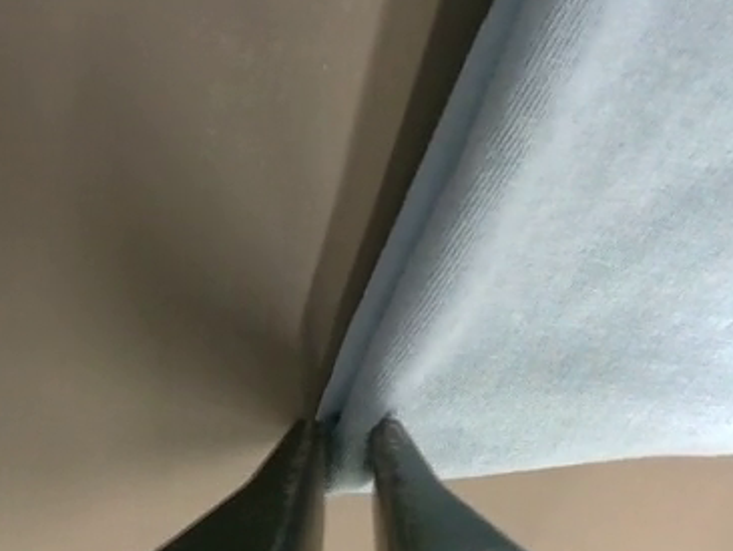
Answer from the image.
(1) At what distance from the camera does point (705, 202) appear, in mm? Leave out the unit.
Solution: 145
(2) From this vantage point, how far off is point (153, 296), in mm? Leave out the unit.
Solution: 119
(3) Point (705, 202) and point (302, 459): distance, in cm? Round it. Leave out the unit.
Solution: 9
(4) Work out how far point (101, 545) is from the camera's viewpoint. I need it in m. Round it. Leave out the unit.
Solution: 0.14
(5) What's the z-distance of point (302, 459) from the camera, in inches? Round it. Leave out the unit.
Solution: 5
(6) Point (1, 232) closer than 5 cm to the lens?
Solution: no
